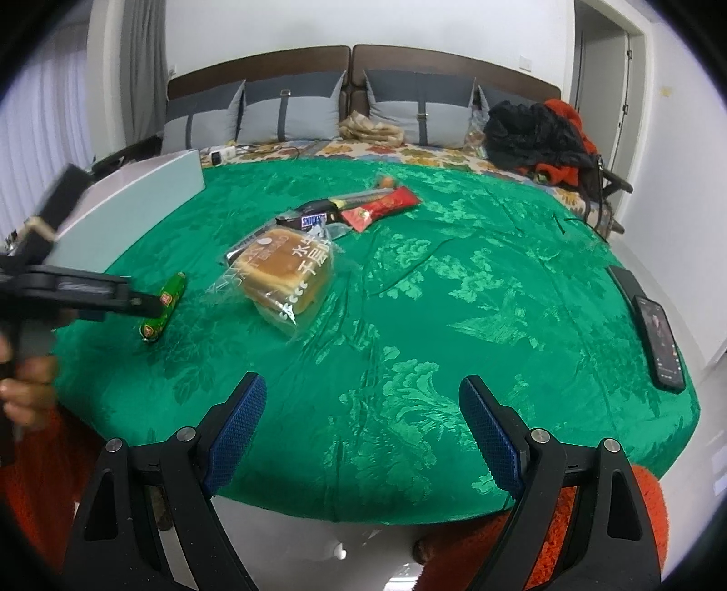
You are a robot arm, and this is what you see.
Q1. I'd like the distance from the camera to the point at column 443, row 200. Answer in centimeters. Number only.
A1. 50.5

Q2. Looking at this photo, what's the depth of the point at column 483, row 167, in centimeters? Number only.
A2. 105.6

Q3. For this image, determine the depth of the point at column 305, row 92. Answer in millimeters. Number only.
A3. 1204

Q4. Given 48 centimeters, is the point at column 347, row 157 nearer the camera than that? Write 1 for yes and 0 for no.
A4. 0

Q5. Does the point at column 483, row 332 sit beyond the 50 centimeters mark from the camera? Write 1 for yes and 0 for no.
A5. 0

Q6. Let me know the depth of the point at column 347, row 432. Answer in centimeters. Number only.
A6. 18.9

